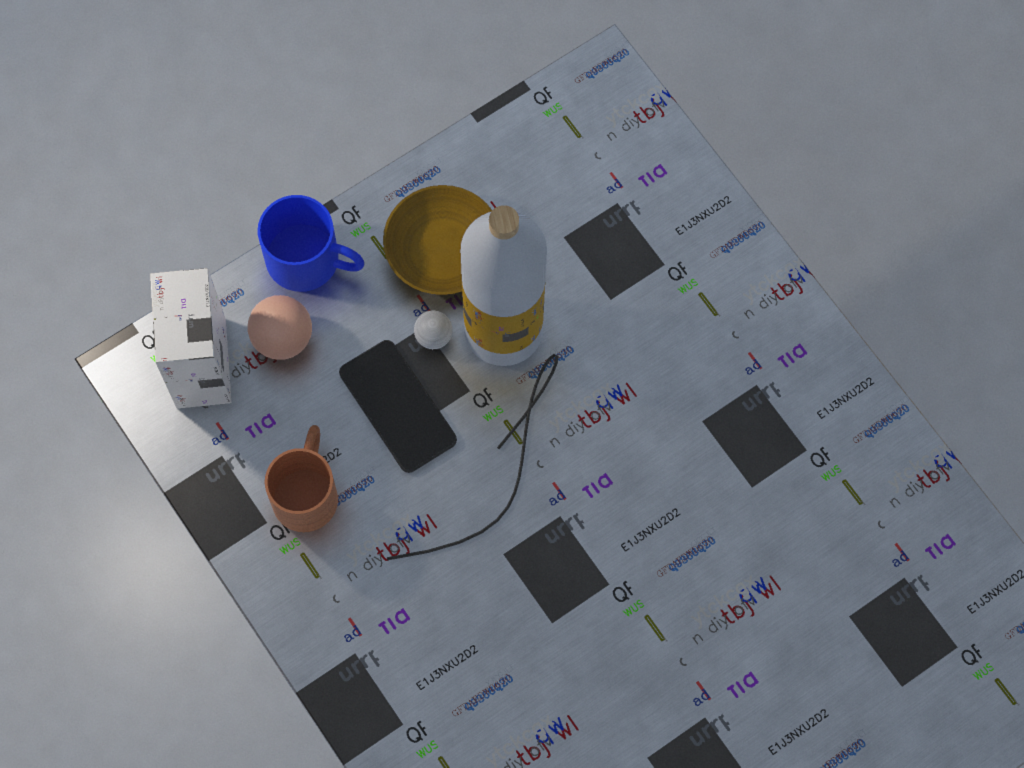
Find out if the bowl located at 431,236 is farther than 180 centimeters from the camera Yes.
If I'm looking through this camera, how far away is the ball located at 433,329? 236 centimeters.
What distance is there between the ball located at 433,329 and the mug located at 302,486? 22 centimeters.
